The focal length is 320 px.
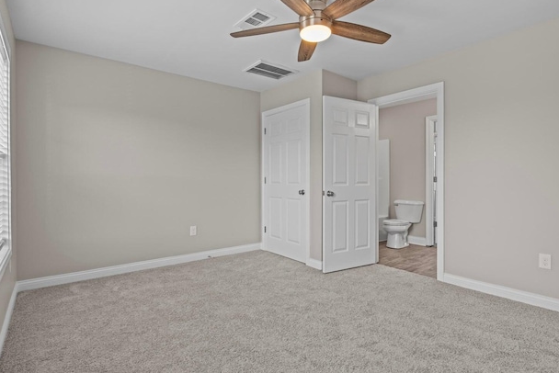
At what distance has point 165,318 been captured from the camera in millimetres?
2493

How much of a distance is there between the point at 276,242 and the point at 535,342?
308 centimetres

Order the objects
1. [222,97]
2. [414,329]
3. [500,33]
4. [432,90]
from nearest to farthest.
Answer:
[414,329], [500,33], [432,90], [222,97]

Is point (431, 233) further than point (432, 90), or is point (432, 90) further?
point (431, 233)

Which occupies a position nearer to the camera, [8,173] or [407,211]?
[8,173]

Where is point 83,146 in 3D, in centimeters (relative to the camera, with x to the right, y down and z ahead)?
(-210, -43, 342)

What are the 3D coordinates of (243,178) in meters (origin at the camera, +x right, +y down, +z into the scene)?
(-0.54, -0.12, 4.74)

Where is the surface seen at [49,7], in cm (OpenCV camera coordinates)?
(-182, -142, 252)

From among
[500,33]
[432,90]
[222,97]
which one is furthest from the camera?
[222,97]

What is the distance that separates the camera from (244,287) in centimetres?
321

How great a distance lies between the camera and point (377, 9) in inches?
97.7

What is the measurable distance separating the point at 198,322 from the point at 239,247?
7.33 ft

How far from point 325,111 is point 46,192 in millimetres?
3067

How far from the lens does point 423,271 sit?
373 centimetres

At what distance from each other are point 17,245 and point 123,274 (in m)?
1.03

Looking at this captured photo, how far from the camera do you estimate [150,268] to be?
151 inches

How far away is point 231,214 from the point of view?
4.61 meters

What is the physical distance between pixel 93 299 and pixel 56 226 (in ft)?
3.13

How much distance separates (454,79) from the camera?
3240 millimetres

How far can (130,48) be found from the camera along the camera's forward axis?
3274mm

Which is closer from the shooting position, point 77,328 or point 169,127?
point 77,328

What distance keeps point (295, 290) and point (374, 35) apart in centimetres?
235

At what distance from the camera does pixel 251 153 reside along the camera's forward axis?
4.83m
